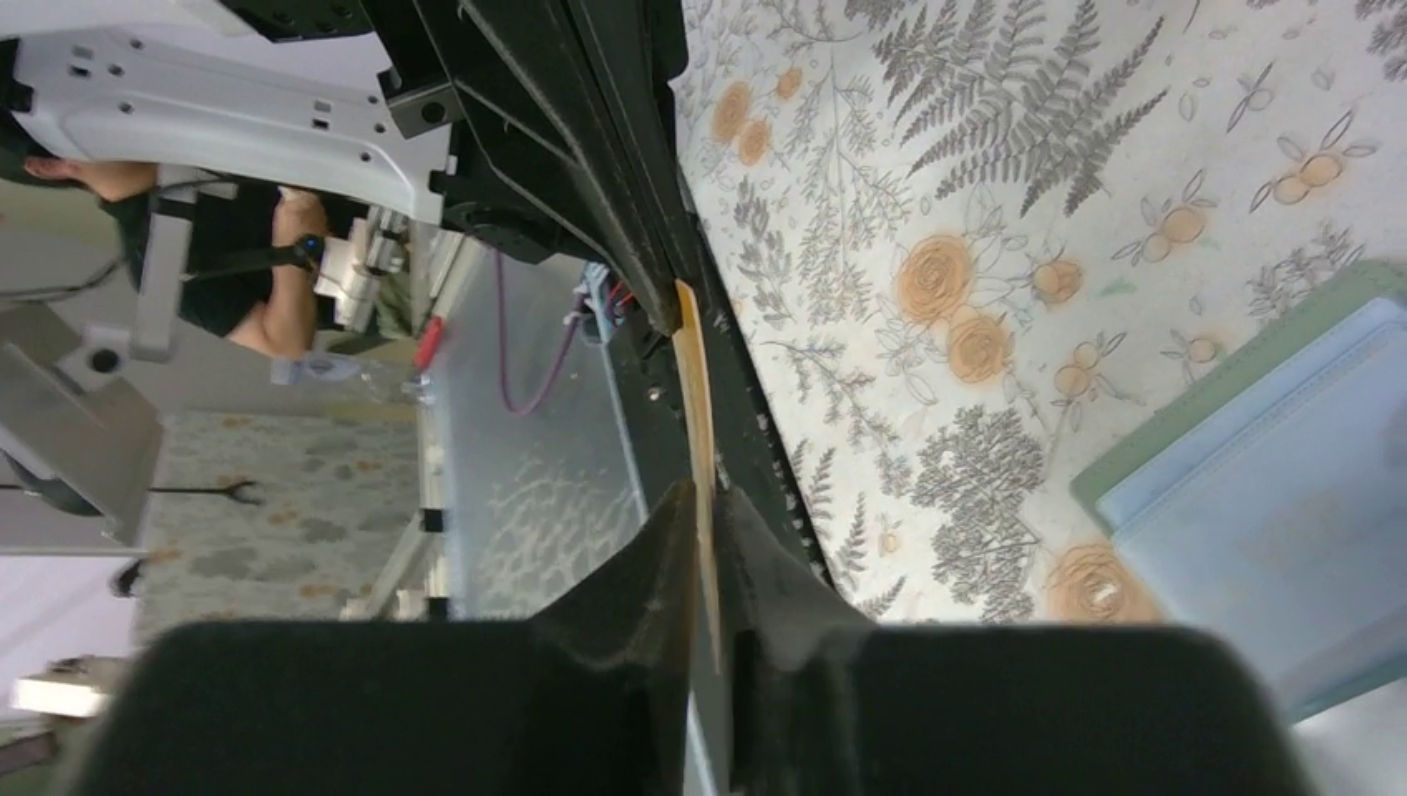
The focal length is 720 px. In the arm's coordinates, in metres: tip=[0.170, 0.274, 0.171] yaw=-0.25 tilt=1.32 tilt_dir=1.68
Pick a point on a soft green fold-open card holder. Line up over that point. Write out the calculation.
Soft green fold-open card holder: pixel (1369, 281)
Spot straight below the gripper: (1099, 533)
Offset right in the image ~ 0.082 m
Offset up in the image ~ 0.062 m
Image right, in the arm's axes = (cos(yaw), sin(yaw)) = (cos(-0.25), sin(-0.25)) = (0.969, -0.247)
Image up, in the arm's axes = (-sin(yaw), cos(yaw)) = (0.247, 0.969)
Move = offset right * image right + offset up * image up = 0.082 * (0.969, -0.247) + 0.062 * (0.247, 0.969) = (0.095, 0.040) m
New position = tip + move = (0.170, 0.274) + (0.095, 0.040) = (0.265, 0.314) m
Length of the move = sqrt(0.095**2 + 0.040**2) = 0.103 m
Lined up to begin with (within 0.02 m)? 0.103 >= 0.02, so no
